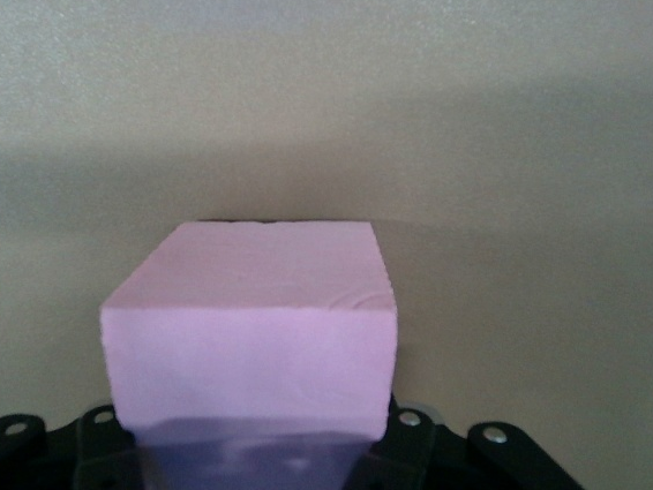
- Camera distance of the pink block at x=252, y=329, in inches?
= 3.7
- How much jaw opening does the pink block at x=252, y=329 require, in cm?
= 6.3
